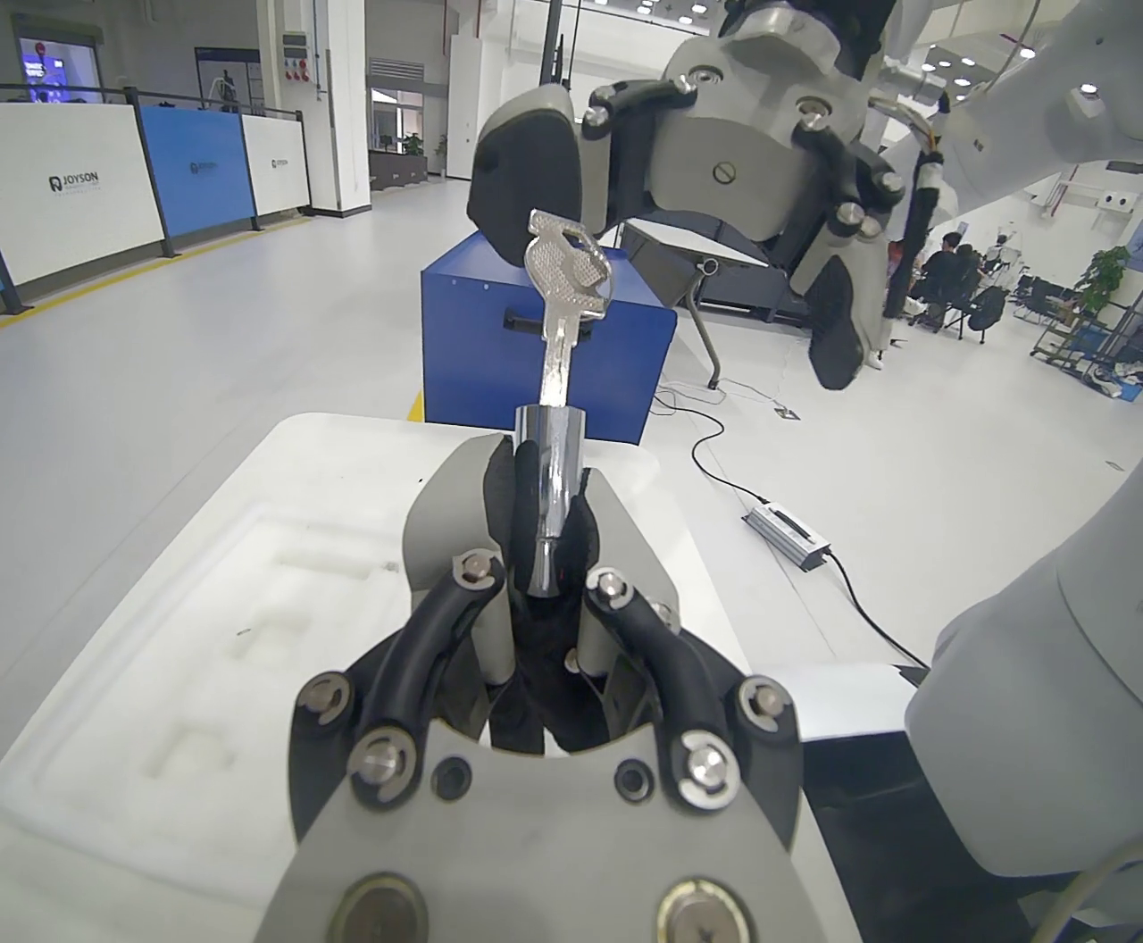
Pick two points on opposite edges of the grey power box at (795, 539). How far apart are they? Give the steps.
True size ≈ 28.2 cm
Opposite edges: (756, 507), (822, 562)
Size in the image = √((822 − 756)² + (562 − 507)²) = 86 px
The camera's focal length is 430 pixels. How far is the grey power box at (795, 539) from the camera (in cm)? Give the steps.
Distance from the camera = focal length × true size ÷ size in the image = 430 × 28.2 ÷ 86 = 141.0 cm
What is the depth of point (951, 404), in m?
3.043
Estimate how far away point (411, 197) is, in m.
6.357
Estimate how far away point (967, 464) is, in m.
2.295
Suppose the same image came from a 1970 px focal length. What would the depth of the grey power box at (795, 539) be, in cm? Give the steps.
Distance from the camera = focal length × true size ÷ size in the image = 1970 × 28.2 ÷ 86 = 646.0 cm
